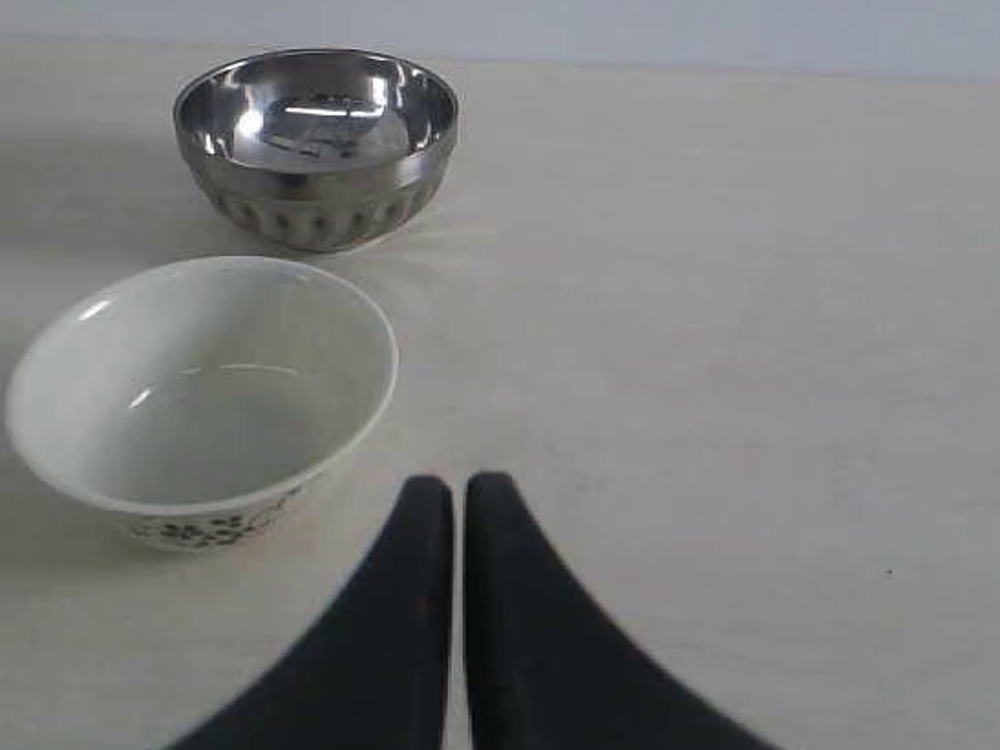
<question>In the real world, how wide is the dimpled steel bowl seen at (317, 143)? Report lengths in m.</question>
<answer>Around 0.127 meters</answer>
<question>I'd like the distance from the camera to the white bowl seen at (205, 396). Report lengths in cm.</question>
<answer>Around 36.6 centimeters</answer>
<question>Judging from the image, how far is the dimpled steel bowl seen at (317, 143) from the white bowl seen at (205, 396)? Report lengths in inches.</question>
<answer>Around 6.6 inches</answer>
